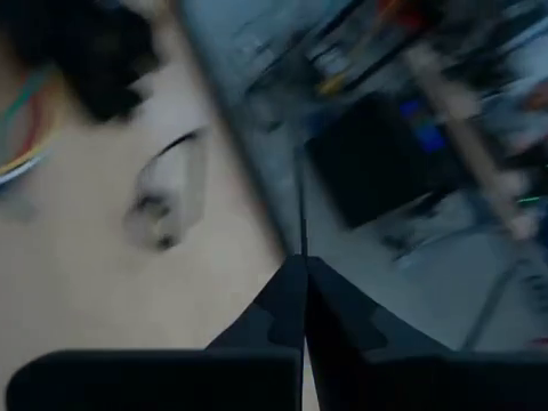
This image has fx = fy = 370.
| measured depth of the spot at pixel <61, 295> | 302 mm |
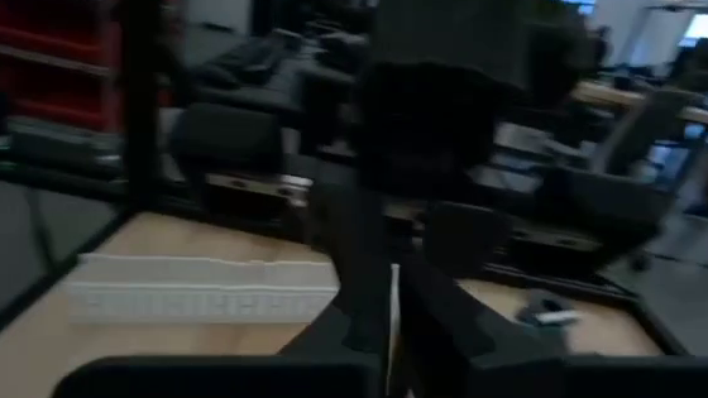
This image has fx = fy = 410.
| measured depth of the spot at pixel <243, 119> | 159 mm |
